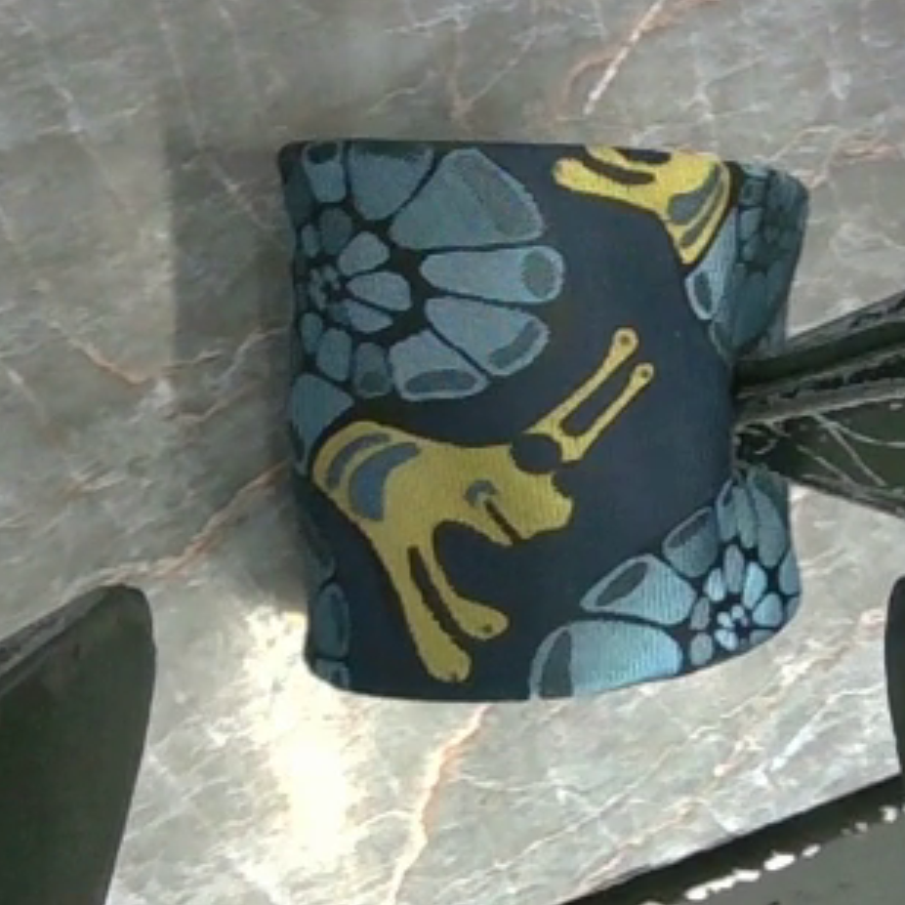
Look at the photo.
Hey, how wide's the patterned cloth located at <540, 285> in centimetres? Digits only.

5.7

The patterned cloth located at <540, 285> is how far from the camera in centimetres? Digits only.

15.3

